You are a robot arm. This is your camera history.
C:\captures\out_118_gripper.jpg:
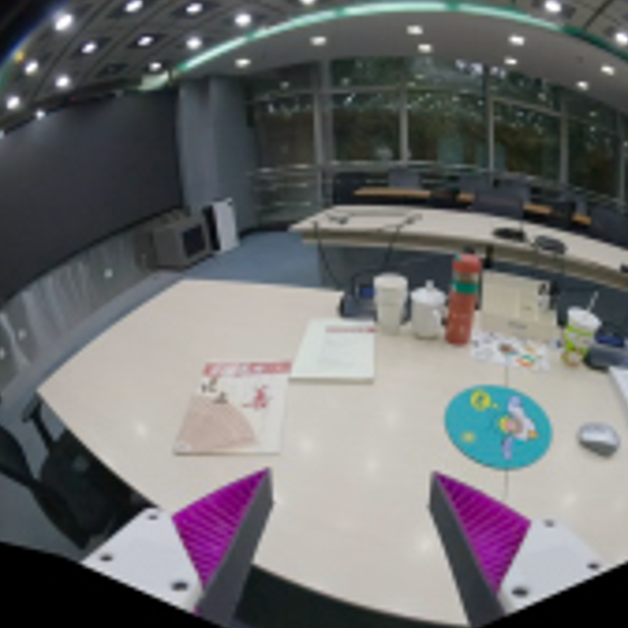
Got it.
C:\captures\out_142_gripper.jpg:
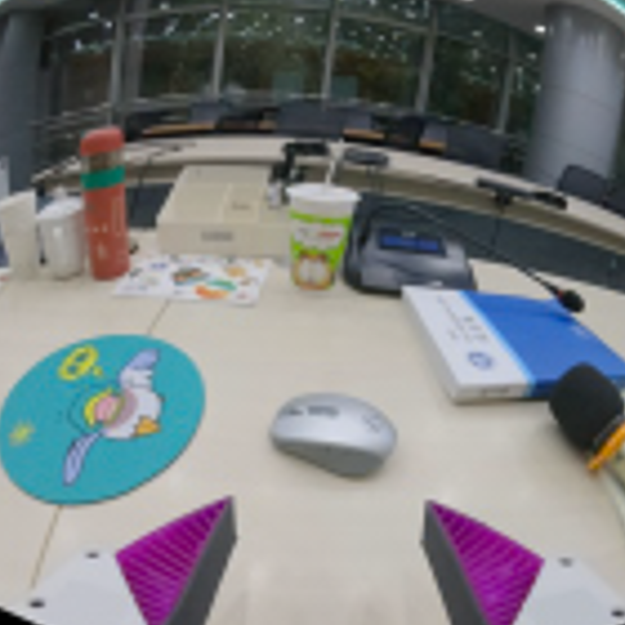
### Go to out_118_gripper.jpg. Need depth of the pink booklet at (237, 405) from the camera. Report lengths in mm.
Depth: 648 millimeters.

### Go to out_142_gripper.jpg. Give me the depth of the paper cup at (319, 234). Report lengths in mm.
Roughly 471 millimeters from the viewpoint.

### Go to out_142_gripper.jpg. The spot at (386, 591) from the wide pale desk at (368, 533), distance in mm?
I'd say 47 millimeters.

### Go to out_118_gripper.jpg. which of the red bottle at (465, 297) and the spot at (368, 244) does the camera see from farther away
It would be the spot at (368, 244).

